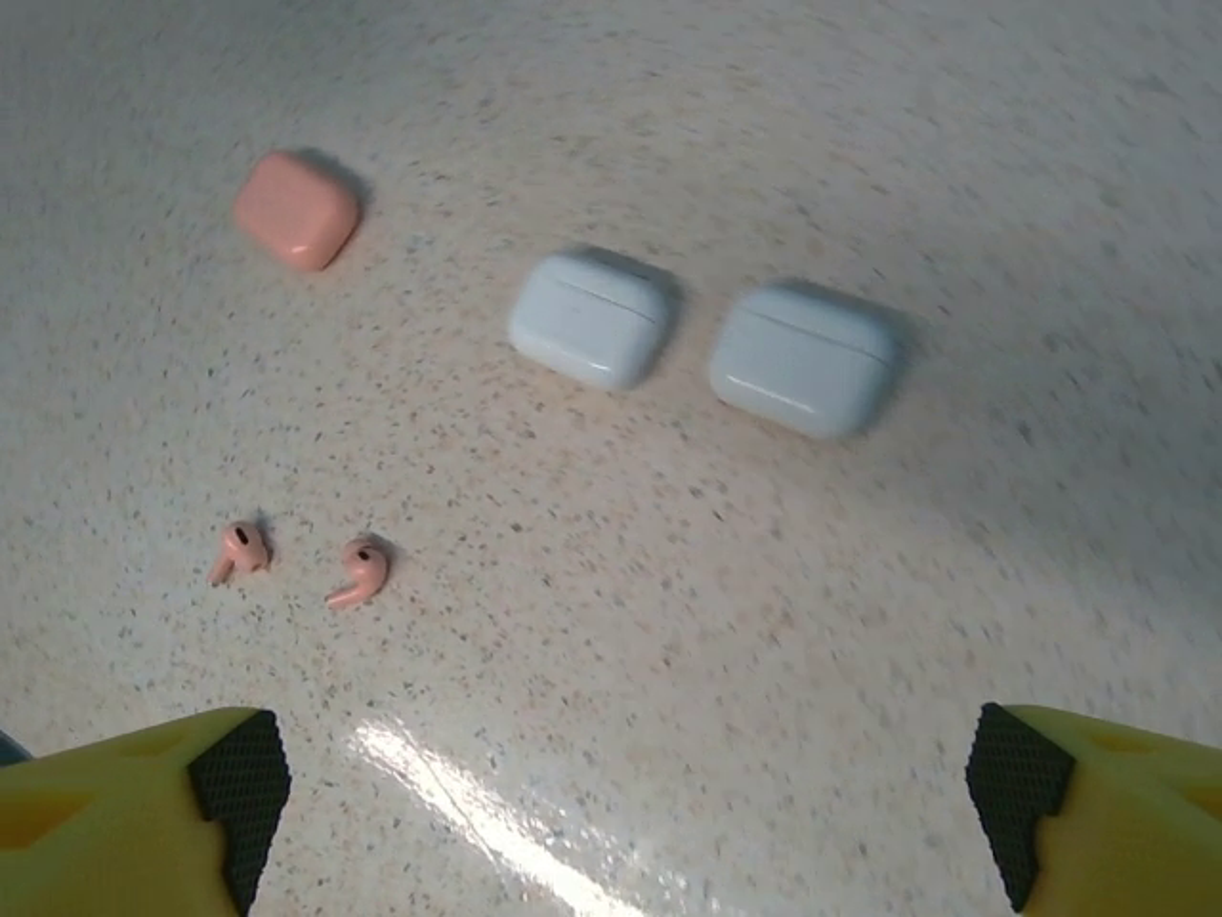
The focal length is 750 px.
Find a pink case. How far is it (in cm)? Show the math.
Pixel: (294, 209)
Edges: (269, 251), (321, 173)
Size in the image = sqrt((321 - 269)^2 + (251 - 173)^2) = 94 px
Real size: about 4.1 cm
Distance = focal length * real size / size in the image = 750 * 4.1 / 94 = 32.7 cm
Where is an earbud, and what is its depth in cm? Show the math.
Pixel: (367, 562)
Edges: (350, 606), (371, 542)
Size in the image = sqrt((371 - 350)^2 + (606 - 542)^2) = 67 px
Real size: about 2.8 cm
Distance = focal length * real size / size in the image = 750 * 2.8 / 67 = 31.3 cm
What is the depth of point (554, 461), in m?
0.290
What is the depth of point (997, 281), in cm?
25.4
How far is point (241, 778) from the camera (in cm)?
8.4
